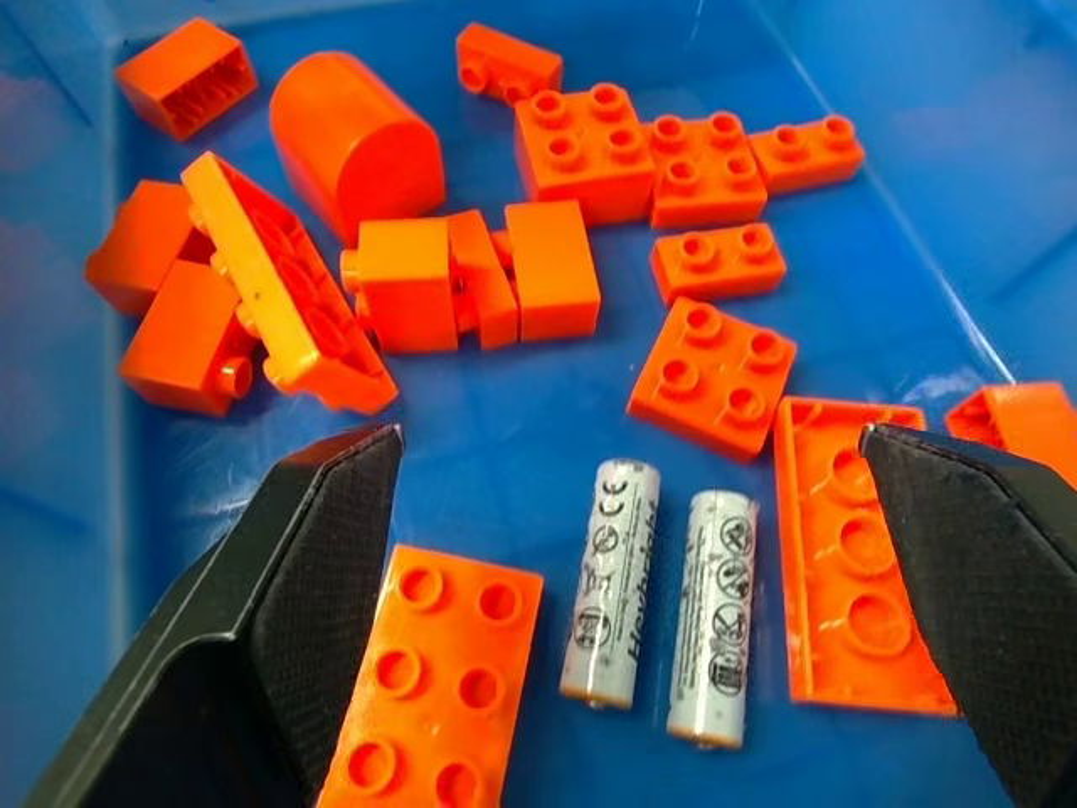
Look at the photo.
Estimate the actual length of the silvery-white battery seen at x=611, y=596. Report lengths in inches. 2.0 inches
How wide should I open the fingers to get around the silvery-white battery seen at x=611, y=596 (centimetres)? 1.3 centimetres
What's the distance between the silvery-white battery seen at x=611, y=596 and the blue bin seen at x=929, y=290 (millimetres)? 126 millimetres
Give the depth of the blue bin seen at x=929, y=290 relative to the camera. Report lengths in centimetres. 18.1 centimetres
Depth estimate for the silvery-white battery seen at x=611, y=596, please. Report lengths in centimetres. 13.2 centimetres
